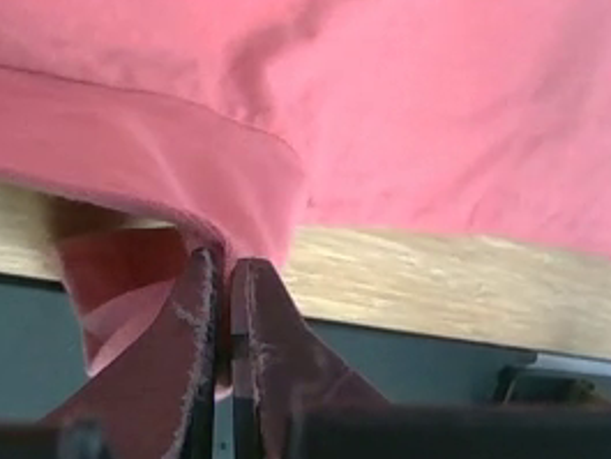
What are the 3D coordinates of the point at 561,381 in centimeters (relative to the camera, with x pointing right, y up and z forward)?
(17.1, -10.1, 62.6)

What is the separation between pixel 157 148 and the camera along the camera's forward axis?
30.1 cm

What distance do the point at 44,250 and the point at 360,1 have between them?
0.163m

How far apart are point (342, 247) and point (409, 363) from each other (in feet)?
0.343

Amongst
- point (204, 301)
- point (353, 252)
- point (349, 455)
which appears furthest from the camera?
point (353, 252)

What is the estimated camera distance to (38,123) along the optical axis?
268mm

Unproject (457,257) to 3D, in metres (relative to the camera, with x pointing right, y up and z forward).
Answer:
(0.081, -0.014, 0.494)

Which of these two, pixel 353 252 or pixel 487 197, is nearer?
pixel 353 252

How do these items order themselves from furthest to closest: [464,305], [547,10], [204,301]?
[464,305] > [547,10] > [204,301]

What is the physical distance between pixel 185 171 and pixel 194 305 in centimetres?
19.4

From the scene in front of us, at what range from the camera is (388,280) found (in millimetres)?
454

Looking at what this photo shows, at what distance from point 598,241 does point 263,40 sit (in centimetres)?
36.0

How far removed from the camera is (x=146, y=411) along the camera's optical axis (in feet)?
0.274

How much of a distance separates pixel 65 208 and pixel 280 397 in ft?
0.742

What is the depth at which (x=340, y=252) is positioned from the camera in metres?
0.417

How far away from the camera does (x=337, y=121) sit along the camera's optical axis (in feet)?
1.258

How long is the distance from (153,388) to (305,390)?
15 mm

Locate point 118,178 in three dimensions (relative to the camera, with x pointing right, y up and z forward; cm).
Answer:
(-5.9, 1.6, 28.2)

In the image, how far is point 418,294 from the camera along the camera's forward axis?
0.478 m

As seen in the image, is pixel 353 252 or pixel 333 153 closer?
pixel 333 153

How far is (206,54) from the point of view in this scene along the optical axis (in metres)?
0.319

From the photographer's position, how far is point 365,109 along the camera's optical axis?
0.394 m

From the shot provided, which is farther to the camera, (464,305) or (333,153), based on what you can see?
(464,305)
